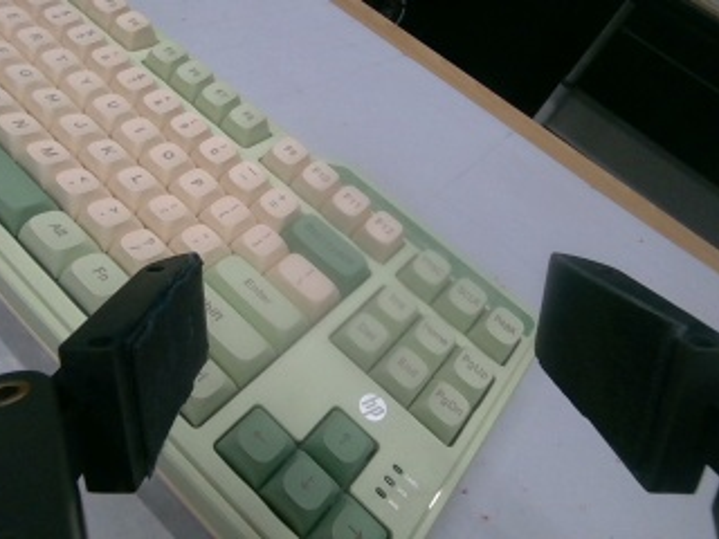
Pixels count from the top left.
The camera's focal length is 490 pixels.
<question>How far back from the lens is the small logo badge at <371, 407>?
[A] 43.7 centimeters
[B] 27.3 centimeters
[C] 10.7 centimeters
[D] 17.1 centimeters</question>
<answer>D</answer>
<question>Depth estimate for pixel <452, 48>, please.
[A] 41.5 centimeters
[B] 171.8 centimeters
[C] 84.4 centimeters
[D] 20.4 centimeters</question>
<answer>B</answer>
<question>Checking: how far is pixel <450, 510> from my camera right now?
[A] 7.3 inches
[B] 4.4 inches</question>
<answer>A</answer>
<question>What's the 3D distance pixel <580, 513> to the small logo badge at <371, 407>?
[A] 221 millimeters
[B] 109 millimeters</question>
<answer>B</answer>
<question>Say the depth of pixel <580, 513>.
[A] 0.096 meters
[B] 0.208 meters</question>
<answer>B</answer>
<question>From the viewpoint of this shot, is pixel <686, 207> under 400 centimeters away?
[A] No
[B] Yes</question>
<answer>B</answer>
